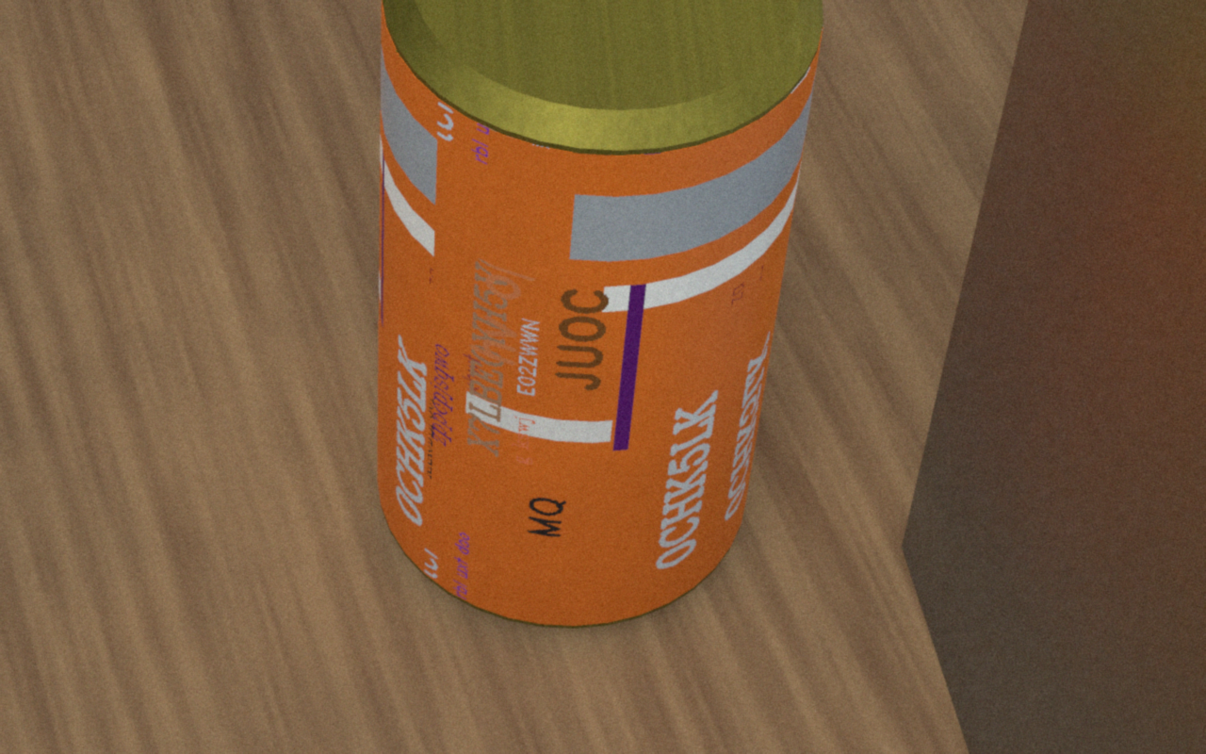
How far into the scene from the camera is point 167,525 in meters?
0.505

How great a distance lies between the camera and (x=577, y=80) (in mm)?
409

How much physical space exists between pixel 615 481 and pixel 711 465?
1.9 centimetres

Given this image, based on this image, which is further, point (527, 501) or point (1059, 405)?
point (527, 501)

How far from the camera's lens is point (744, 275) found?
1.442 ft

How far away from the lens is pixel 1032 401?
431mm

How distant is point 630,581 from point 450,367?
57 millimetres

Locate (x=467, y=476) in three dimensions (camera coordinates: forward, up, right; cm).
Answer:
(46.7, -1.6, -2.2)

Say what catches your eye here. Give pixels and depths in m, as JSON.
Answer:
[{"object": "can", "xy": [580, 288], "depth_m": 0.427}]

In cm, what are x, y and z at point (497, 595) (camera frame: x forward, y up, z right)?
(48.7, -3.7, -1.8)

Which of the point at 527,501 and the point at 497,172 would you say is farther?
the point at 527,501

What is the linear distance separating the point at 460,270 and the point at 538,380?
0.023m

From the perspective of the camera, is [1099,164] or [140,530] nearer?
[1099,164]

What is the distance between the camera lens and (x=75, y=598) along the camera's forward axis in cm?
49.3

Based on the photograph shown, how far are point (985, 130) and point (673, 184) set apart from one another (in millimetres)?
188

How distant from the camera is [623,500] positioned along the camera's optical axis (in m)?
0.466

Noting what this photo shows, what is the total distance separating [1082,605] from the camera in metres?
0.418

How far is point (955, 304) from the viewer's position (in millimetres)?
553
